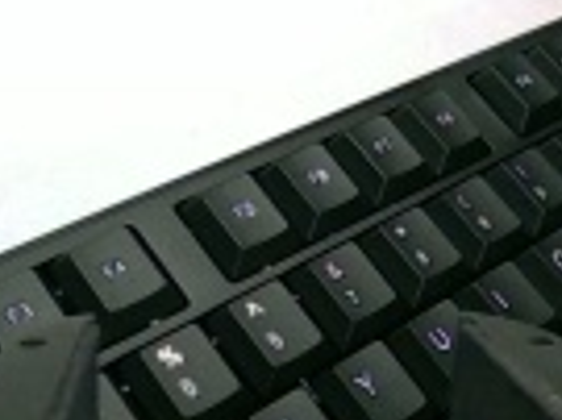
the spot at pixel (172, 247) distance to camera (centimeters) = 16.5
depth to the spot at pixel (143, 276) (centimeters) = 15.4
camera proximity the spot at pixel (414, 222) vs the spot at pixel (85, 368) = spot at pixel (85, 368)
